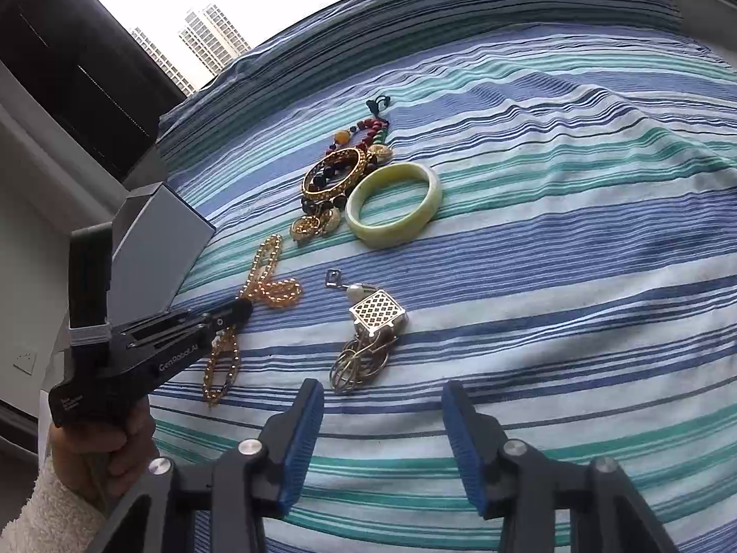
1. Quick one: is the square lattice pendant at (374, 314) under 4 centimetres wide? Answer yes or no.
Yes.
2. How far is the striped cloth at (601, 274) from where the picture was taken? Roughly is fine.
Roughly 14 centimetres from the viewpoint.
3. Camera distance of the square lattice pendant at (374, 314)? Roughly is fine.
Somewhere near 18 centimetres.
